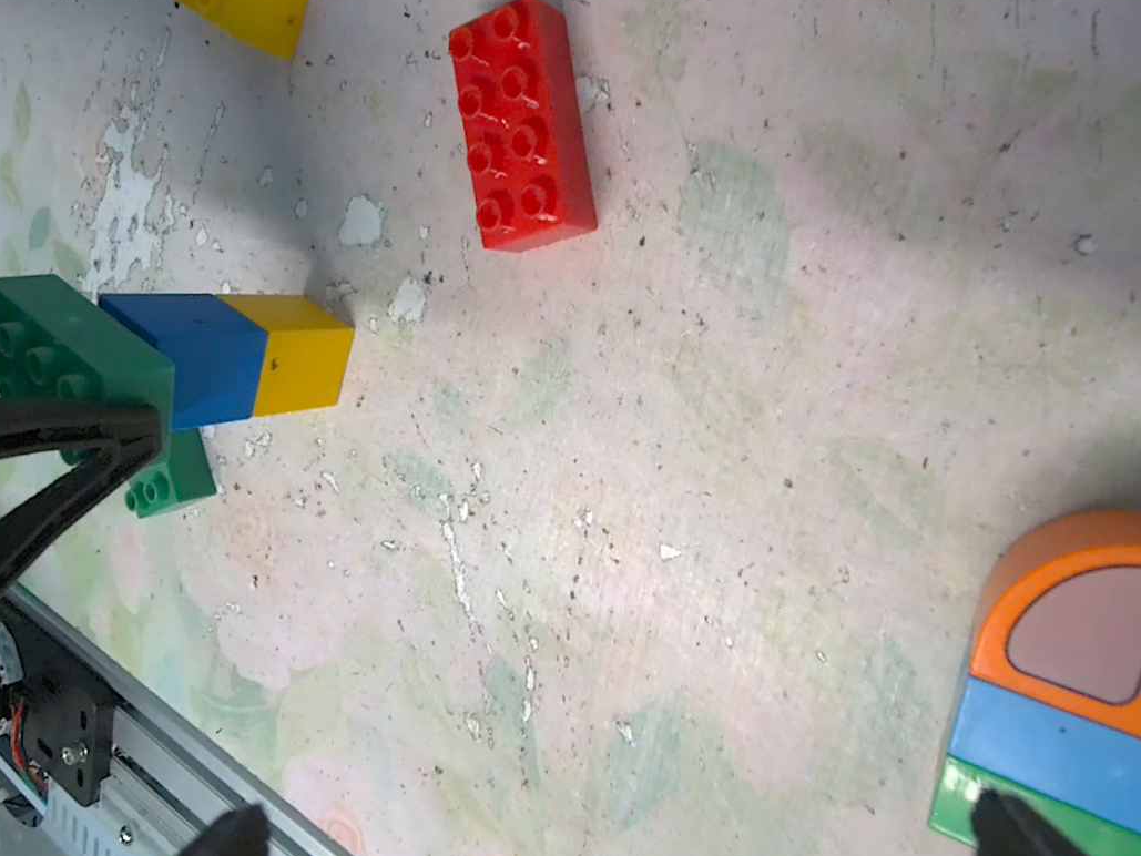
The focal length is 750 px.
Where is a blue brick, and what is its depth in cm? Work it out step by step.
Pixel: (196, 330)
Opposite edges: (183, 294), (183, 429)
Apparent span = 429 - 294 = 135 px
Actual span: about 4.2 cm
Depth = focal length * actual span / apparent span = 750 * 4.2 / 135 = 23.3 cm
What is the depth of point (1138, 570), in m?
0.15
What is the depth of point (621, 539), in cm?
24.6
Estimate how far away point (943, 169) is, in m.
0.19
